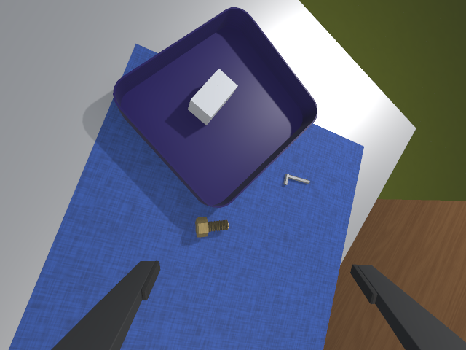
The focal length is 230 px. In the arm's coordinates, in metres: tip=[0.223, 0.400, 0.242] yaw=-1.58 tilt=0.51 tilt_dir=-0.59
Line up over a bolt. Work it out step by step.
Bolt: at (209, 226)
Where the gripper would land: (191, 216)
Gap right in the image ≈ 0.023 m
Gap up in the image ≈ -0.012 m
Image right, in the arm's axes = (cos(yaw), sin(yaw)) = (cos(-1.58), sin(-1.58)) = (-0.009, -1.000)
Image up, in the arm's axes = (-sin(yaw), cos(yaw)) = (1.000, -0.009)
Move = gap right · image right + gap up · image up = 0.023 · (-0.009, -1.000) + (-0.012) · (1.000, -0.009) = (-0.012, -0.023) m
Target = tip + move = (0.223, 0.400) + (-0.012, -0.023) = (0.211, 0.377) m
Distance to move = √((-0.012)² + (-0.023)²) = 0.026 m
Already lined up (within 0.02 m)? 0.026 ≥ 0.02, so no
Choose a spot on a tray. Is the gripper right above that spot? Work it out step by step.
Tray: at (237, 125)
Where the gripper would land: (191, 216)
Gap right in the image ≈ 0.070 m
Gap up in the image ≈ 0.149 m
Image right, in the arm's axes = (cos(yaw), sin(yaw)) = (cos(-1.58), sin(-1.58)) = (-0.009, -1.000)
Image up, in the arm's axes = (-sin(yaw), cos(yaw)) = (1.000, -0.009)
Move = gap right · image right + gap up · image up = 0.070 · (-0.009, -1.000) + 0.149 · (1.000, -0.009) = (0.148, -0.071) m
Target = tip + move = (0.223, 0.400) + (0.148, -0.071) = (0.371, 0.329) m
Distance to move = √(0.148² + (-0.071)²) = 0.164 m
Lined up (within 0.02 m)? 0.164 ≥ 0.02, so no
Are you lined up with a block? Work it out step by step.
Block: at (212, 96)
Where the gripper would land: (191, 216)
Gap right in the image ≈ 0.019 m
Gap up in the image ≈ 0.173 m
Image right, in the arm's axes = (cos(yaw), sin(yaw)) = (cos(-1.58), sin(-1.58)) = (-0.009, -1.000)
Image up, in the arm's axes = (-sin(yaw), cos(yaw)) = (1.000, -0.009)
Move = gap right · image right + gap up · image up = 0.019 · (-0.009, -1.000) + 0.173 · (1.000, -0.009) = (0.173, -0.021) m
Target = tip + move = (0.223, 0.400) + (0.173, -0.021) = (0.396, 0.379) m
Distance to move = √(0.173² + (-0.021)²) = 0.174 m
Lined up (within 0.02 m)? 0.174 ≥ 0.02, so no
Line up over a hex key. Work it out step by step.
Hex key: at (294, 178)
Where the gripper would land: (191, 216)
Gap right in the image ≈ 0.173 m
Gap up in the image ≈ 0.064 m
Image right, in the arm's axes = (cos(yaw), sin(yaw)) = (cos(-1.58), sin(-1.58)) = (-0.009, -1.000)
Image up, in the arm's axes = (-sin(yaw), cos(yaw)) = (1.000, -0.009)
Move = gap right · image right + gap up · image up = 0.173 · (-0.009, -1.000) + 0.064 · (1.000, -0.009) = (0.062, -0.174) m
Target = tip + move = (0.223, 0.400) + (0.062, -0.174) = (0.285, 0.226) m
Distance to move = √(0.062² + (-0.174)²) = 0.185 m
Already lined up (within 0.02 m)? 0.185 ≥ 0.02, so no
